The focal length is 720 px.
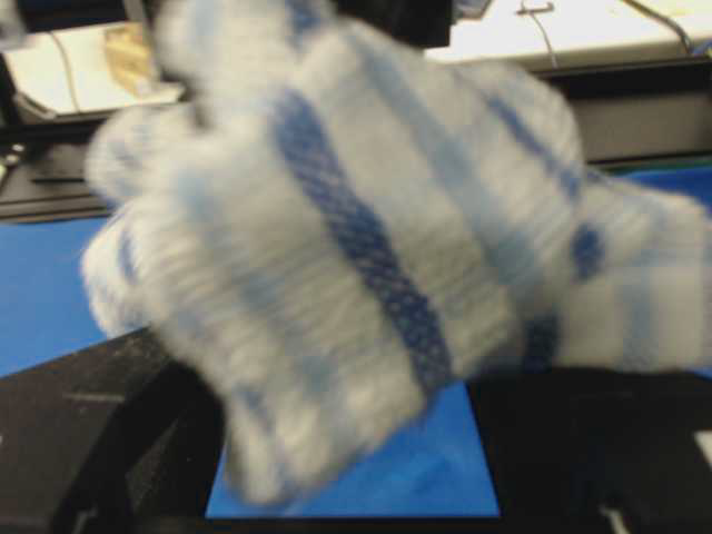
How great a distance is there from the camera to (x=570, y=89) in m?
0.701

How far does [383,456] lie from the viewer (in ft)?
1.302

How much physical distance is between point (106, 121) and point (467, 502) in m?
0.513

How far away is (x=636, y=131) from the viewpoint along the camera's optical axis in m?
0.641

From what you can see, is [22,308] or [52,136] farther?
[52,136]

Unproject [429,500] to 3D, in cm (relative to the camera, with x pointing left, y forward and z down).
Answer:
(-4.1, 37.5, 11.5)

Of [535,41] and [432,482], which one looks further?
[535,41]

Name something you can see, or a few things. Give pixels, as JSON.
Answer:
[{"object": "towel", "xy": [367, 244]}]

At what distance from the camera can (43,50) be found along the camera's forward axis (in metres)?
0.894

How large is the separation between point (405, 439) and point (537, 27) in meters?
0.674

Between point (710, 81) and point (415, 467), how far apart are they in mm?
532

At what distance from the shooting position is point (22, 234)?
0.577m

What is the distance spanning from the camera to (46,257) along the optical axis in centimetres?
55.2

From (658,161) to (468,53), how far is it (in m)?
0.350

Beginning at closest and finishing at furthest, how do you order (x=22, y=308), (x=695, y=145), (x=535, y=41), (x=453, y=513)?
(x=453, y=513)
(x=22, y=308)
(x=695, y=145)
(x=535, y=41)

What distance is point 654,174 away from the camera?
57.3 centimetres

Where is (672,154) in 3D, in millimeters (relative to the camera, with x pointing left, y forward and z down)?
(-259, 582, -100)

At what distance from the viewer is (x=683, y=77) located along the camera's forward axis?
2.308 feet
